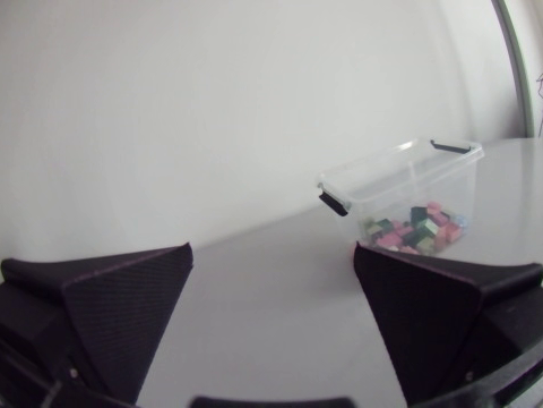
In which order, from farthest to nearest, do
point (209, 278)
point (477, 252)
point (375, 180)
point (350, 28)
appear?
point (350, 28), point (209, 278), point (375, 180), point (477, 252)

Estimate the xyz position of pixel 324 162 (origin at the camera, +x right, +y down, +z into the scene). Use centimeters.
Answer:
(16.1, -12.5, 76.4)

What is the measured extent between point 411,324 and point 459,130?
3.592ft

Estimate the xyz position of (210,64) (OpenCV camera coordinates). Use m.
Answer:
(-0.171, -0.387, 0.626)

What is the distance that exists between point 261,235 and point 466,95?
1.002m

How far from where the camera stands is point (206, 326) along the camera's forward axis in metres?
0.438

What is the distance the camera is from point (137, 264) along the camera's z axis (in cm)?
7.1

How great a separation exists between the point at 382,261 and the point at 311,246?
512mm

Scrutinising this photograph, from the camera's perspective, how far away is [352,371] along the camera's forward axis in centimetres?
27.0

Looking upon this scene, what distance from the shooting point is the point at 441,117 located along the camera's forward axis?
0.784 m

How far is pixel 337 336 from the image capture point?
33.6cm

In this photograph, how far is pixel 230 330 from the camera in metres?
0.415

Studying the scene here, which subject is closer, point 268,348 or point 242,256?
point 268,348

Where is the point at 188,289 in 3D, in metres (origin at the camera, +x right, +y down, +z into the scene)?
(-0.201, 0.211, 0.579)

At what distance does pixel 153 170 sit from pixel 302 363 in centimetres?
63.0

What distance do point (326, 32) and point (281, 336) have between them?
792mm

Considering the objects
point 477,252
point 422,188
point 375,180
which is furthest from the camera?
point 375,180

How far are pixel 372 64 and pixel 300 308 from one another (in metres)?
0.738

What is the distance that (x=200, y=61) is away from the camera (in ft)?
2.031

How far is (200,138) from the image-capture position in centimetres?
68.7

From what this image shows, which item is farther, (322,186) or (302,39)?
(302,39)

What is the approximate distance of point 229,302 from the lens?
49.5 cm

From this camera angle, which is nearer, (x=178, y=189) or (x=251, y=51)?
(x=251, y=51)
